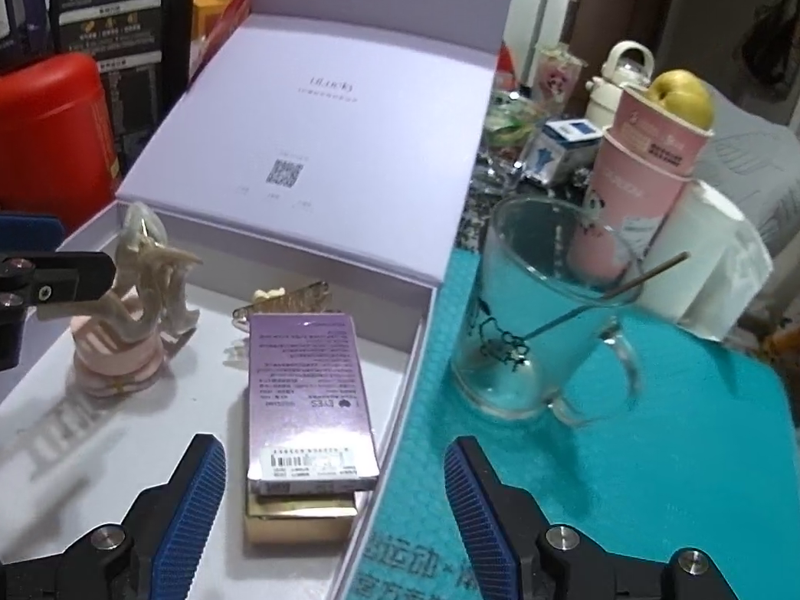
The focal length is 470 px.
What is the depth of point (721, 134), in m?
0.503
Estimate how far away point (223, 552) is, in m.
0.191
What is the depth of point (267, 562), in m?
0.190
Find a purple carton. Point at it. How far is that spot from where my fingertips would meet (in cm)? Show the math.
Where the fingertips would meet: at (338, 448), depth ≈ 12.9 cm
Purple carton: at (313, 444), depth ≈ 17.7 cm
Ahead = object depth − fingertip depth = 17.7 − 12.9 = 4.8 cm
Right of the fingertips ≈ -0.9 cm
Down from the fingertips ≈ 1.2 cm
Total distance = √(ahead² + right² + down²) = √(4.8² + (-0.9)² + 1.2²) = 5.0 cm
